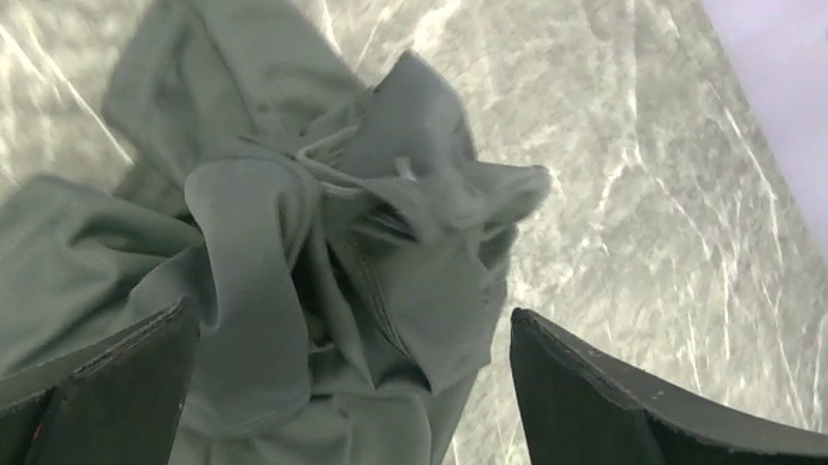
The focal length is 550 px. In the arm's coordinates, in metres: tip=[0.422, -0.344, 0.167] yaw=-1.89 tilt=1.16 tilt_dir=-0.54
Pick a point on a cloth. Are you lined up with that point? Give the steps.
Cloth: pixel (325, 213)
Spot straight below the gripper: (291, 333)
Offset right in the picture ≈ 0.004 m
Offset up in the picture ≈ 0.039 m
Picture right, in the arm's axes = (cos(yaw), sin(yaw)) = (cos(-1.89), sin(-1.89)) = (-0.314, -0.949)
Picture up, in the arm's axes = (-sin(yaw), cos(yaw)) = (0.949, -0.314)
Move = offset right × picture right + offset up × picture up = 0.004 × (-0.314, -0.949) + 0.039 × (0.949, -0.314) = (0.036, -0.016) m
New position = tip + move = (0.422, -0.344) + (0.036, -0.016) = (0.458, -0.360) m
Distance to move = √(0.036² + (-0.016)²) = 0.039 m
Lined up (within 0.02 m)? 0.039 ≥ 0.02, so no
